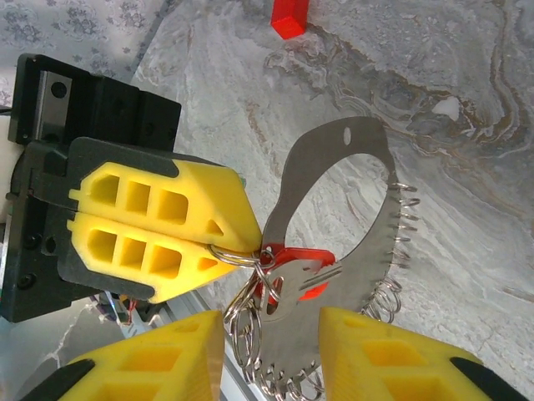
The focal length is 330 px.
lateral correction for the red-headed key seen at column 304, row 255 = right
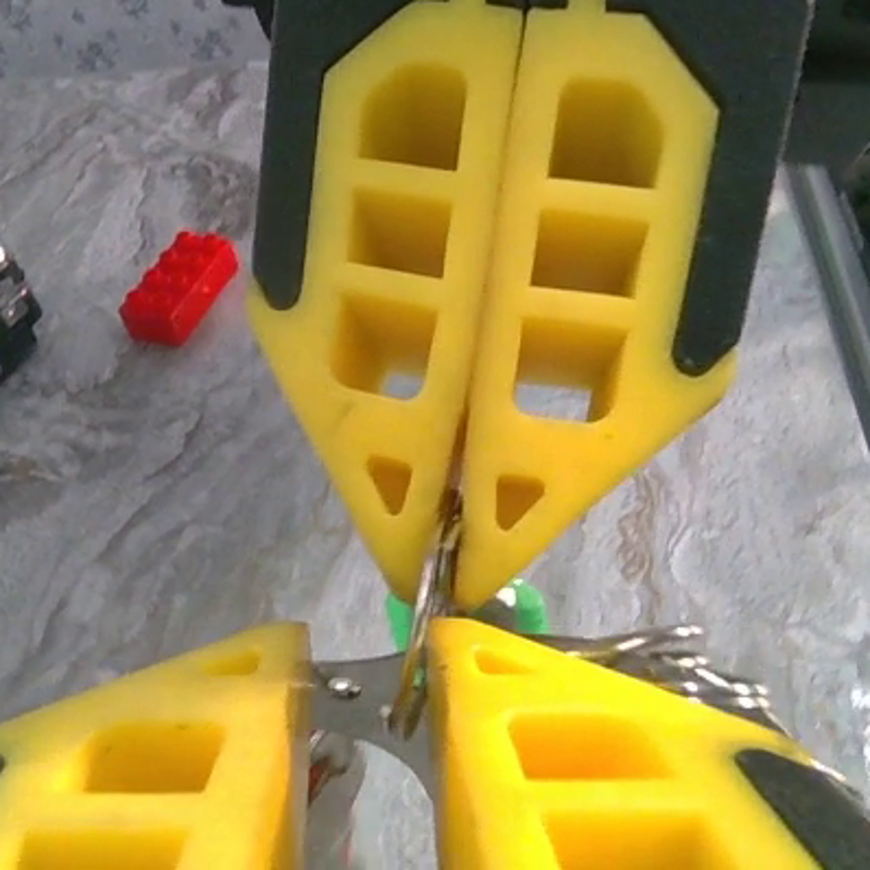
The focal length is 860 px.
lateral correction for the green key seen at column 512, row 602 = right
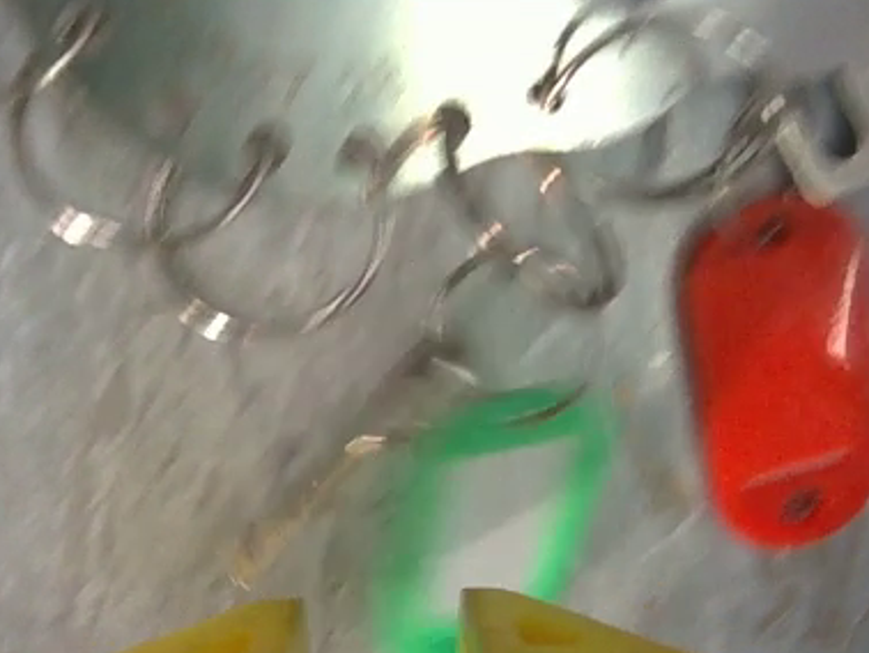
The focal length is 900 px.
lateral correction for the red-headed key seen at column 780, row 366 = right
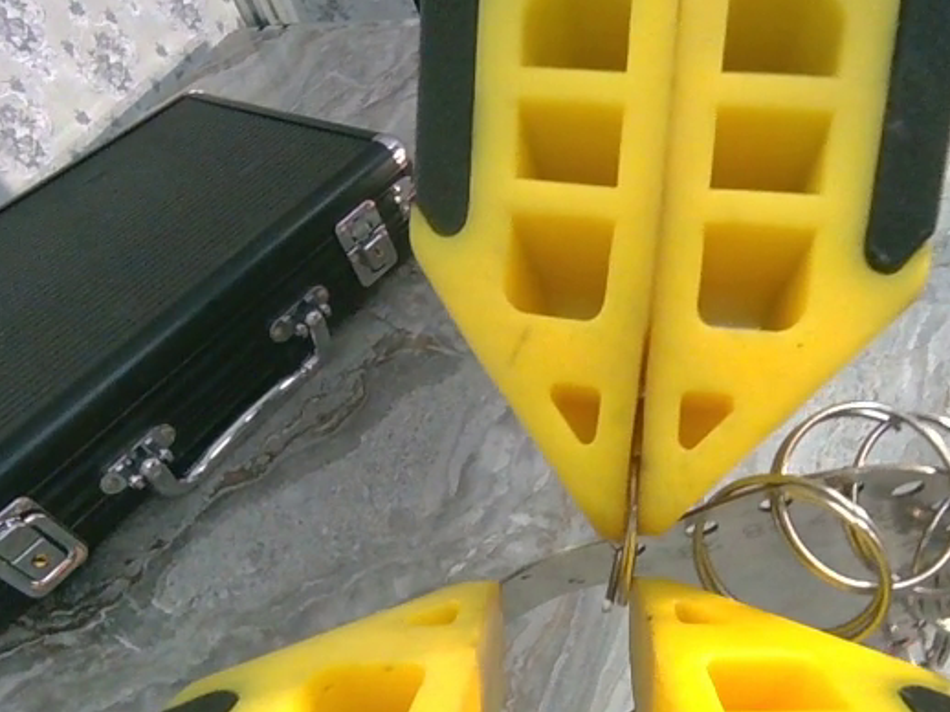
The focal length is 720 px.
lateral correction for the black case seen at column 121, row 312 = left
